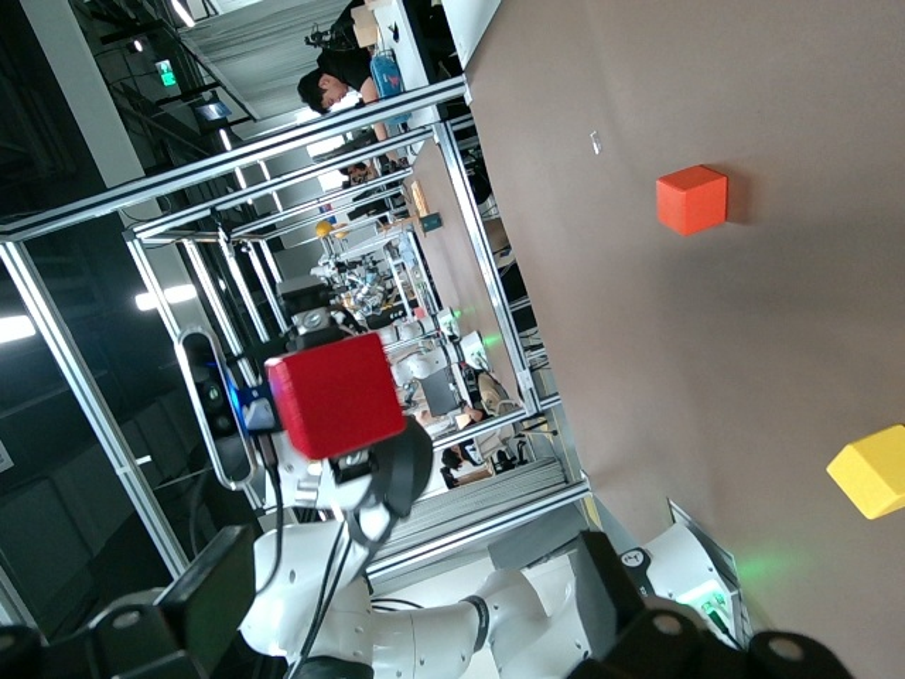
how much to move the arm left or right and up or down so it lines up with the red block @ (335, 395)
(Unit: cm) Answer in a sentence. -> The move is 4.9 cm to the left and 2.0 cm up.
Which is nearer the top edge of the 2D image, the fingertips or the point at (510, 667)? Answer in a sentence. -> The fingertips are closer to the top edge than the point at (510, 667).
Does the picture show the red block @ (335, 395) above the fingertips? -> Yes.
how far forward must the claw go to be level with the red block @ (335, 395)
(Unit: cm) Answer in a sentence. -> It's 11.6 cm.
